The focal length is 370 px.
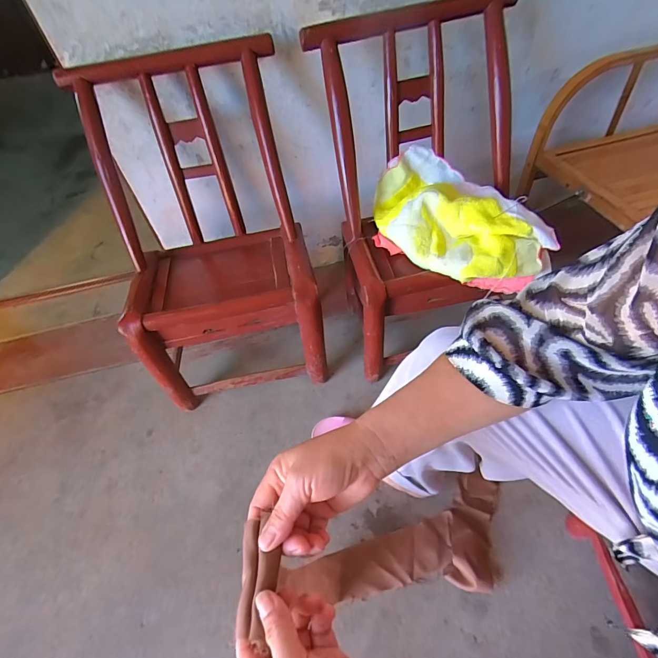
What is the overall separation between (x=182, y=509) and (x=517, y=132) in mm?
1256

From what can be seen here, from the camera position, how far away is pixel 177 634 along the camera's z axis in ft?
2.130

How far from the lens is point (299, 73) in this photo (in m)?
0.746

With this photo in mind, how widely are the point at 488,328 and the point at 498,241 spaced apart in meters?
0.400

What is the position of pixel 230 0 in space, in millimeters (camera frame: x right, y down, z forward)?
(-171, -570, 646)

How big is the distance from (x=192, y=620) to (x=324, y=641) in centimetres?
53.0

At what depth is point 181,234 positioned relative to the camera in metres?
1.009

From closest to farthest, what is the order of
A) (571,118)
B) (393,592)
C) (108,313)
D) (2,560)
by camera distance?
(393,592)
(2,560)
(571,118)
(108,313)

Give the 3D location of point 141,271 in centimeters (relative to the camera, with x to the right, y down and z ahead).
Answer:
(-39.5, -12.0, 78.5)

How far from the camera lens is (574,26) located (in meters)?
0.866

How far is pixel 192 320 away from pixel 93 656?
59.8 cm

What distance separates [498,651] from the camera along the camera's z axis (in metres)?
0.590

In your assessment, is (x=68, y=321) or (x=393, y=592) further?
(x=68, y=321)

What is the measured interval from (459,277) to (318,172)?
479mm

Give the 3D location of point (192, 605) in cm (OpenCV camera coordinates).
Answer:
(-24.7, 50.2, 67.6)

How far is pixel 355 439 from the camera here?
12.36 inches

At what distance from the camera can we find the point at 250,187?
949 millimetres

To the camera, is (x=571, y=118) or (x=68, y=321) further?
(x=68, y=321)

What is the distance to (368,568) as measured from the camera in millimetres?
682

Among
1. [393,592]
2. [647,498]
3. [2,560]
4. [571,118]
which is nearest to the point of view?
[647,498]

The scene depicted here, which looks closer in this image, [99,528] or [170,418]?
[99,528]

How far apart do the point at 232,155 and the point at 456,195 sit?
519 millimetres

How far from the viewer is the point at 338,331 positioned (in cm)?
105.5
